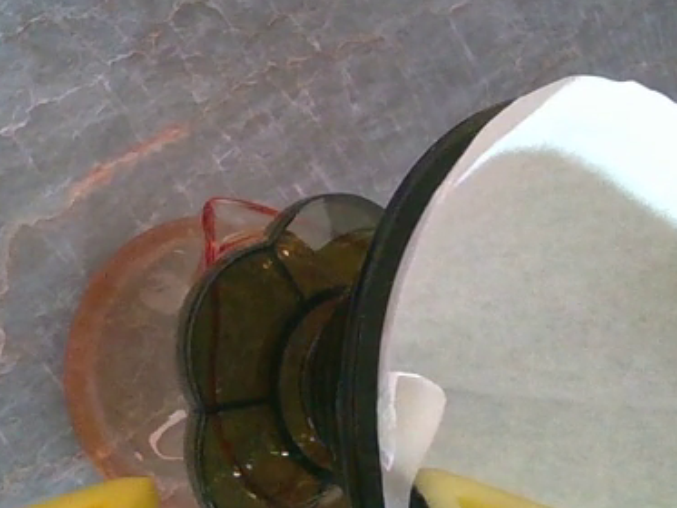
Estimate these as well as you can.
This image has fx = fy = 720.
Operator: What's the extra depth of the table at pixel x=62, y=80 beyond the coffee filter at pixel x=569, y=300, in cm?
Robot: 8.5 cm
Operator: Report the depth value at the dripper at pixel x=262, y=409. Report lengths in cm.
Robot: 16.7 cm
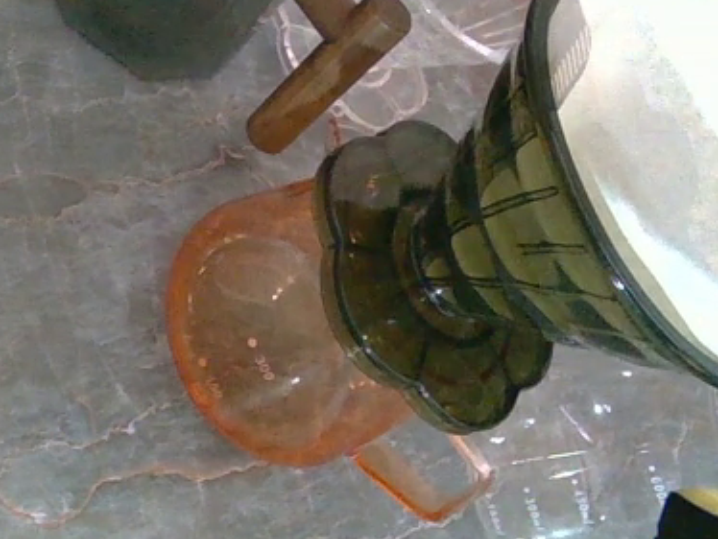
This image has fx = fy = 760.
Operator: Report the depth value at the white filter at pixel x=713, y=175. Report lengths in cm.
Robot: 15.3 cm
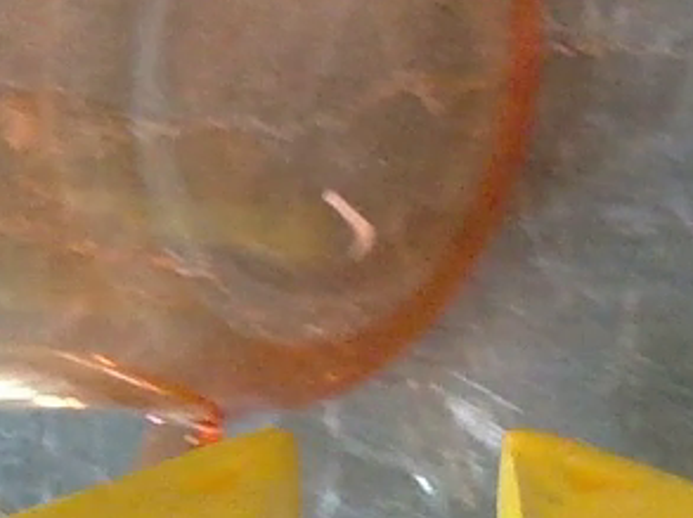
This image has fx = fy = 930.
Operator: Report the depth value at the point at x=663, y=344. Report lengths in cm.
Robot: 10.9 cm
